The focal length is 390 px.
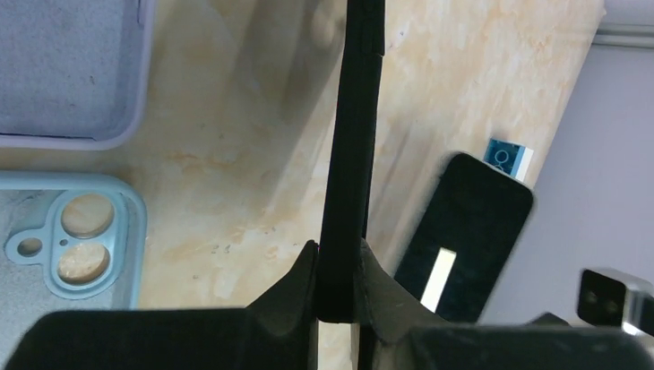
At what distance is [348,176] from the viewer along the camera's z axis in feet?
0.366

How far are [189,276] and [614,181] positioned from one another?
0.683 metres

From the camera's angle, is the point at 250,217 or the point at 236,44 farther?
the point at 250,217

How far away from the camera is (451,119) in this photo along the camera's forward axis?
0.323 metres

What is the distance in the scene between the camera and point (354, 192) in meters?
0.111

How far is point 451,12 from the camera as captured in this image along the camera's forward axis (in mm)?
271

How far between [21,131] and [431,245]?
20.7cm

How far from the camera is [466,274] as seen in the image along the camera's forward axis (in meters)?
0.240

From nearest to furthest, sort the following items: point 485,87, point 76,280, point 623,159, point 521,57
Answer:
point 76,280 < point 485,87 < point 521,57 < point 623,159

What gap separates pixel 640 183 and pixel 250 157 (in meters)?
0.666

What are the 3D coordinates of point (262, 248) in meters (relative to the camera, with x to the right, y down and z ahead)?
(-0.034, 0.034, 0.205)

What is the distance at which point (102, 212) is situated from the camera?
138 millimetres

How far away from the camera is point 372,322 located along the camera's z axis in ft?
0.236

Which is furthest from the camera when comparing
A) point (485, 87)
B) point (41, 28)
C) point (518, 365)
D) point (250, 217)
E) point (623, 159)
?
point (623, 159)

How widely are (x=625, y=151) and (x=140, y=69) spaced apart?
0.723 m

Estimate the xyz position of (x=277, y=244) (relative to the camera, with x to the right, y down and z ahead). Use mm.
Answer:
(-27, 32, 211)

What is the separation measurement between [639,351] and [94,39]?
0.142 metres

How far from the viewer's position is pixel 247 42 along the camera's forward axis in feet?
0.531

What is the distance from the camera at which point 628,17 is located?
60.4cm

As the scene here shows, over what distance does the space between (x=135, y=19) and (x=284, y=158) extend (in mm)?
90

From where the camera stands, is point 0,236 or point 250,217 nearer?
point 0,236

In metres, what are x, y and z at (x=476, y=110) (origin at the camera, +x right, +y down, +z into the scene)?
(0.137, -0.068, 0.353)

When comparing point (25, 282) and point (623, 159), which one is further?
point (623, 159)
